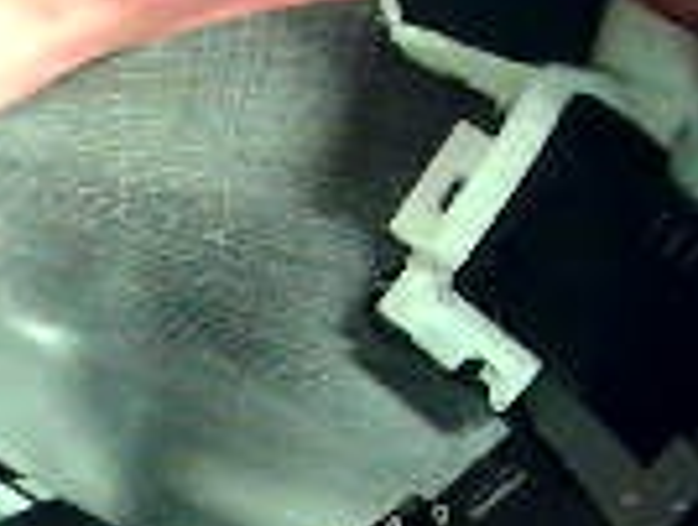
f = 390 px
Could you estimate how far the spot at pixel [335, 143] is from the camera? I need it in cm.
I'd estimate 6.7 cm.
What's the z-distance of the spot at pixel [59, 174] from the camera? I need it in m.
Depth: 0.078 m.
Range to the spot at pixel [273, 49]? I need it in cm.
Looks like 6.0 cm.
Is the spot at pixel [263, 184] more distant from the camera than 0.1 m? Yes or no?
no
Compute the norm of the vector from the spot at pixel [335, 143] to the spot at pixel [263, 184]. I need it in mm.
It's about 16 mm.
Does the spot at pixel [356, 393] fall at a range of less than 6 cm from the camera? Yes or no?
no
